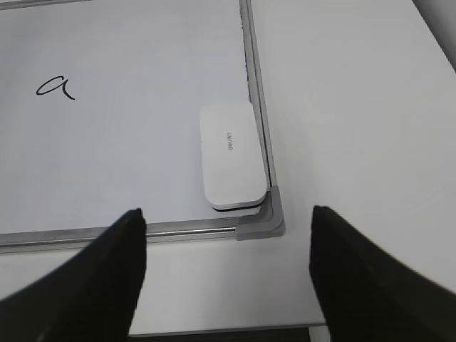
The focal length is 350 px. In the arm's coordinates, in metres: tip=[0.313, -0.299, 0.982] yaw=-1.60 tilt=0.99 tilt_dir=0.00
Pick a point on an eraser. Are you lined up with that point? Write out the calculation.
Eraser: pixel (229, 154)
Spot straight below the gripper: (237, 318)
Offset right in the picture ≈ -0.001 m
Offset up in the picture ≈ 0.146 m
Picture right, in the arm's axes = (cos(yaw), sin(yaw)) = (cos(-1.60), sin(-1.60)) = (-0.029, -1.000)
Picture up, in the arm's axes = (-sin(yaw), cos(yaw)) = (1.000, -0.029)
Move = offset right * picture right + offset up * picture up = -0.001 * (-0.029, -1.000) + 0.146 * (1.000, -0.029) = (0.146, -0.003) m
Goal = tip + move = (0.313, -0.299) + (0.146, -0.003) = (0.459, -0.302) m
Length of the move = sqrt(0.146^2 + (-0.003)^2) = 0.146 m
Lined up (within 0.02 m)? 0.146 >= 0.02, so no
